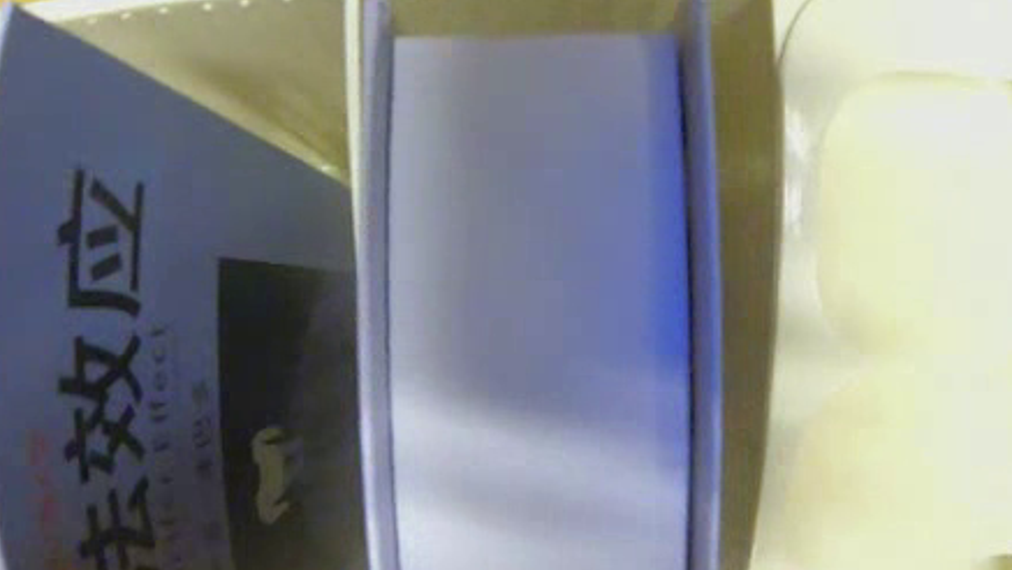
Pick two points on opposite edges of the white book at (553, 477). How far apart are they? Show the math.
True span ≈ 4.4 cm
Opposite edges: (364, 483), (721, 473)
Apparent span = √((721 - 364)² + (483 - 473)²) = 357 px
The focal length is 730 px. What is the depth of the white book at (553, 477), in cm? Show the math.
Depth = focal length × true span / apparent span = 730 × 4.4 / 357 = 9.0 cm
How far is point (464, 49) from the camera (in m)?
0.091
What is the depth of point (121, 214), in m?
0.094
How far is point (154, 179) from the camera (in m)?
0.103
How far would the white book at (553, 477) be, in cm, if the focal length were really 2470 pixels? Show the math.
Depth = focal length × true span / apparent span = 2470 × 4.4 / 357 = 30.4 cm
